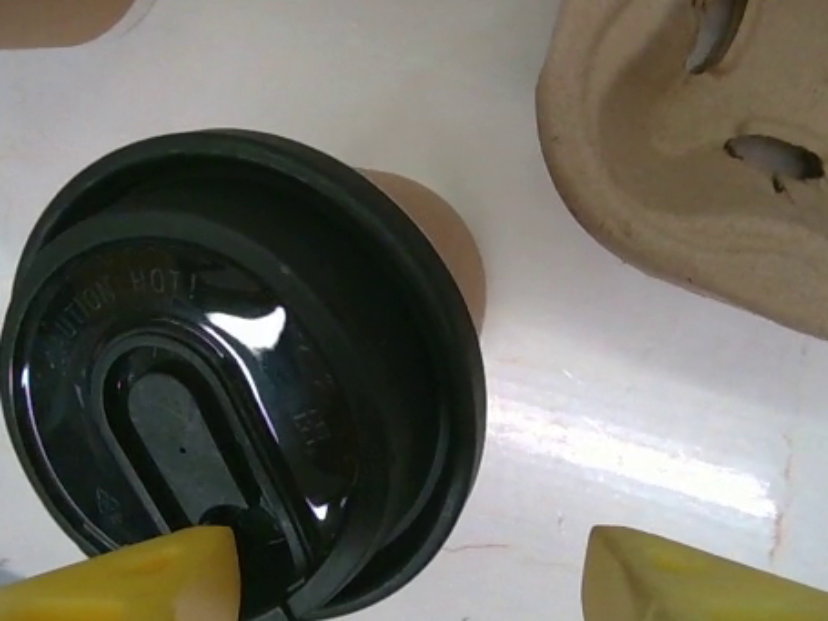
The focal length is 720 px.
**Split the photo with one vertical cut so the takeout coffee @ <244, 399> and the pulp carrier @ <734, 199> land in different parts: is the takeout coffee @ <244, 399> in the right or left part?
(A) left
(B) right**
(A)

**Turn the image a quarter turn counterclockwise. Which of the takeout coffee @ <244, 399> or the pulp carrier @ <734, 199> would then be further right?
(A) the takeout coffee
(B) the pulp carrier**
(A)

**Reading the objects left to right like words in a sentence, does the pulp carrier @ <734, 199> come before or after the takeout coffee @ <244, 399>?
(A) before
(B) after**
(B)

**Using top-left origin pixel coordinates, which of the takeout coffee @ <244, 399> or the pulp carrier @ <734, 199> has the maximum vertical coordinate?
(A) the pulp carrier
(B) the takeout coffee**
(B)

